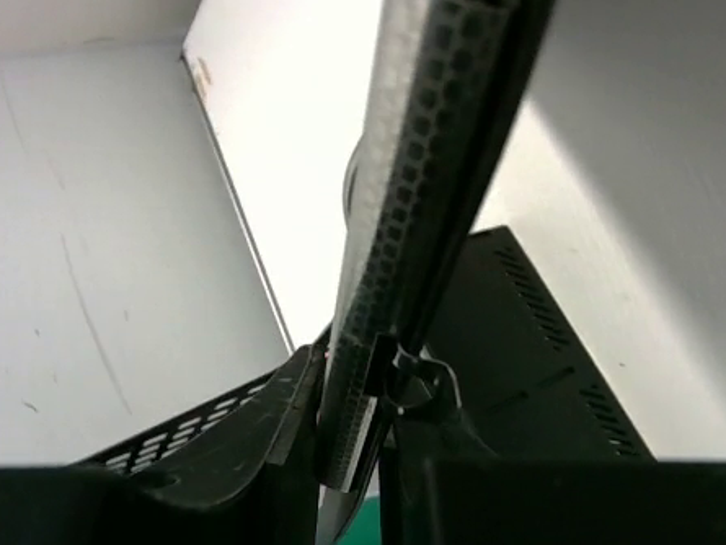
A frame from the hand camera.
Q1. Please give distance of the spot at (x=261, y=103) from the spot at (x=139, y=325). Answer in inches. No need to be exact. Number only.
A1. 9

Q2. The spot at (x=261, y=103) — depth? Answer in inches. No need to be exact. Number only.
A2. 21

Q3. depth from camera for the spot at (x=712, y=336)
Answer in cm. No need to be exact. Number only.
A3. 26

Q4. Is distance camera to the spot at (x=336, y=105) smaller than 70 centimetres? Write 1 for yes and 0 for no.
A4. 1

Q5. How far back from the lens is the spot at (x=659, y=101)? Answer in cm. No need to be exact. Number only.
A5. 26

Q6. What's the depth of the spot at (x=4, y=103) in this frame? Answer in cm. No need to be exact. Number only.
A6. 60

